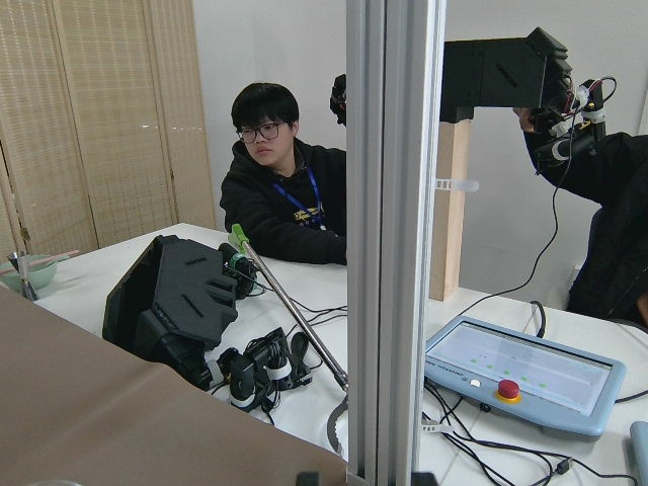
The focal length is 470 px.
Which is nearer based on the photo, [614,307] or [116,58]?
[614,307]

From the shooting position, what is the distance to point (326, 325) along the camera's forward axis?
38.51 inches

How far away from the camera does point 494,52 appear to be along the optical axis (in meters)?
0.848

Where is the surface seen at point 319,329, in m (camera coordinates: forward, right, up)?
(0.965, -0.012, -0.182)

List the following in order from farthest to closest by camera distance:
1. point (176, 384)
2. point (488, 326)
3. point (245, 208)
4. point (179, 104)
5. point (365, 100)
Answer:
point (179, 104)
point (245, 208)
point (488, 326)
point (176, 384)
point (365, 100)

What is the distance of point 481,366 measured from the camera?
0.778 m

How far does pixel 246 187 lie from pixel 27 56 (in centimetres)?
92.5

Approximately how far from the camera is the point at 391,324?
0.378 m

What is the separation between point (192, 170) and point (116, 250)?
43.56 inches

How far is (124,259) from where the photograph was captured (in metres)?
1.337

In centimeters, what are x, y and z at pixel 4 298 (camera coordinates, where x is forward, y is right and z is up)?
(89.6, -61.6, -10.9)

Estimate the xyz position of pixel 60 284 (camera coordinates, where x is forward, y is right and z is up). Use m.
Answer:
(1.191, -0.674, -0.108)

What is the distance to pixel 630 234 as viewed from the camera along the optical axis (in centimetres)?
108.9

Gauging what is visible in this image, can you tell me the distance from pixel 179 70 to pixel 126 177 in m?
0.599

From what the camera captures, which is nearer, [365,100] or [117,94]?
[365,100]

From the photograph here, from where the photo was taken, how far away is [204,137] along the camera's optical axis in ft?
8.183

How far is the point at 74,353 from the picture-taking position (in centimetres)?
71.0

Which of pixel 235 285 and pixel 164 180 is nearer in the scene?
pixel 235 285

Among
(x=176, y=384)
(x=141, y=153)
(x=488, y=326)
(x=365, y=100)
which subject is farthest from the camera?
(x=141, y=153)

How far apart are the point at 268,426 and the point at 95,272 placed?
35.17 inches

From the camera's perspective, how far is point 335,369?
30.79 inches

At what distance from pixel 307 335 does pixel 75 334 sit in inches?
15.32

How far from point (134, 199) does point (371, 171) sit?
2.007 metres
